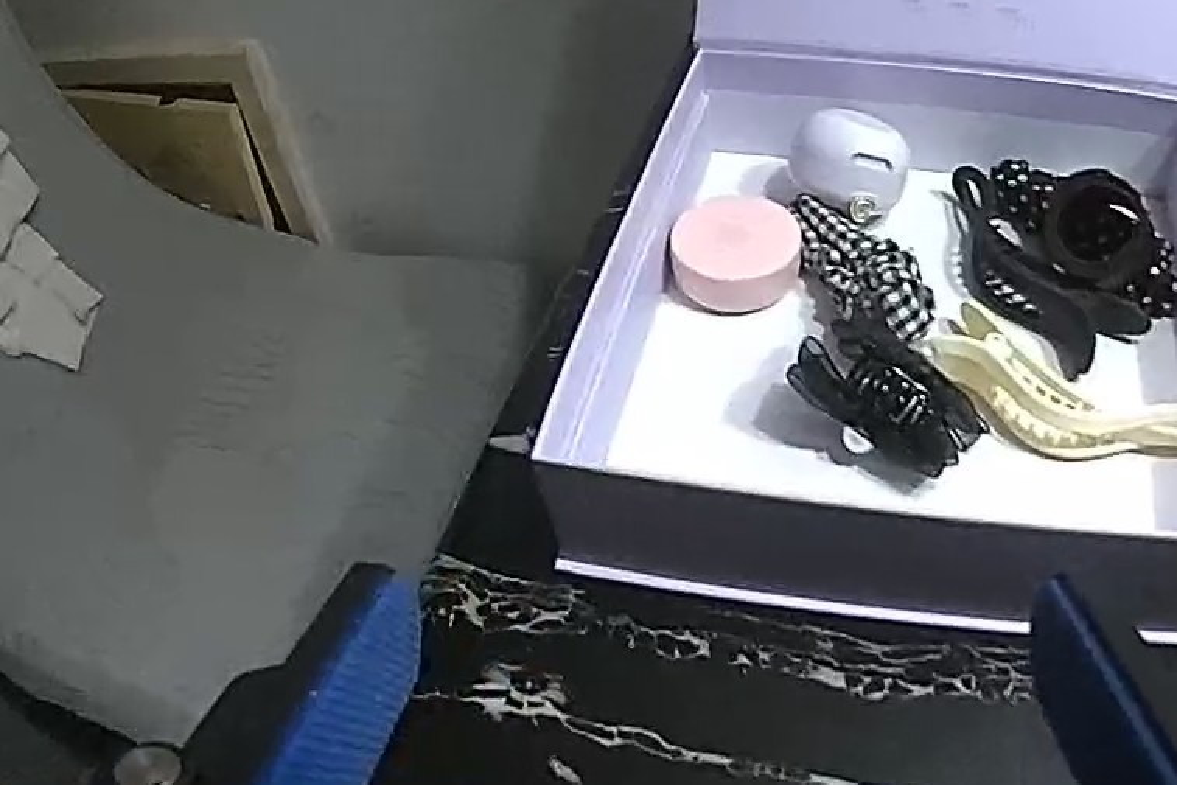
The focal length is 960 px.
Question: Compared with the checked scrunchie, which side edge of the frame is the cream hair clip closer to, left or right?
Answer: Right.

Question: Slicing the image top to bottom at a point between the cream hair clip and the checked scrunchie, would the checked scrunchie be in the right or left half?
Answer: Left.

Question: Which way should the wrist camera pan, right or left, to bring the white rounded case located at (x=849, y=156) to the middle of the image?
Answer: Right.

